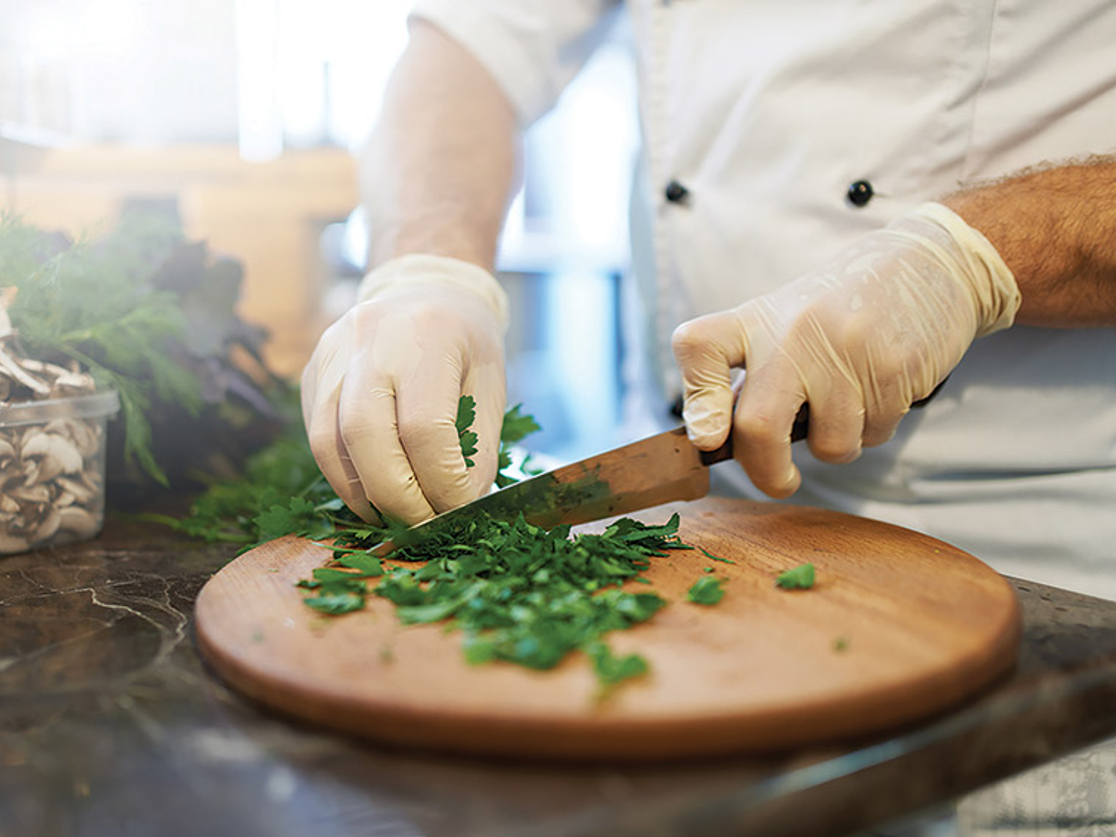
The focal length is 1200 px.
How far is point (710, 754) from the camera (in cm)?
39.9
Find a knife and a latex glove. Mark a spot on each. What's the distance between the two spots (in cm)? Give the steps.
Knife: at (596, 487), depth ≈ 58.0 cm
Latex glove: at (844, 343), depth ≈ 57.4 cm
Gap in the image plane ≈ 13.6 cm
Depth gap = 58.0 - 57.4 = 0.6 cm
Straight-line distance = sqrt(gap in the image plane^2 + depth gap^2) = sqrt(13.6^2 + 0.6^2) = 13.6 cm
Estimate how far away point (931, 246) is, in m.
0.584
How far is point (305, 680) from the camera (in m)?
0.427
